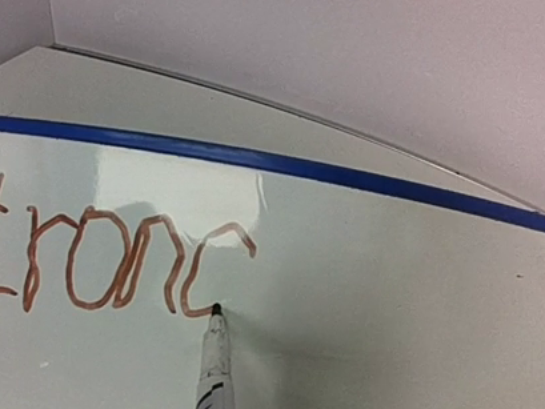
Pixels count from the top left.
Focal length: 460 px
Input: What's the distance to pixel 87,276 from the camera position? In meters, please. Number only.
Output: 0.142
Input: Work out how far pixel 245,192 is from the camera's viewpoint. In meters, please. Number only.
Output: 0.136
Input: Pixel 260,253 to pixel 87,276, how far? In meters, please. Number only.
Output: 0.058
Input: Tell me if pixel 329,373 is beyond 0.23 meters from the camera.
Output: Nope.
